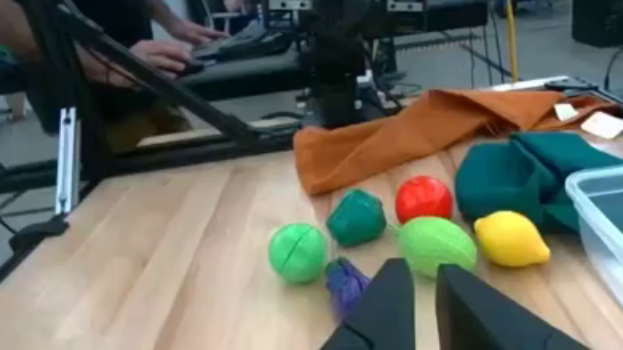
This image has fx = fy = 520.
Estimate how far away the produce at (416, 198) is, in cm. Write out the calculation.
True span ≈ 5.2 cm
Opposite edges: (395, 201), (451, 195)
Apparent span = √((451 − 395)² + (201 − 195)²) = 56 px
Depth = focal length × true span / apparent span = 520 × 5.2 / 56 = 48.3 cm
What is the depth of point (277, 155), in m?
0.744
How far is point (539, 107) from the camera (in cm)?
70.3
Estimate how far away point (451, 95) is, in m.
0.674
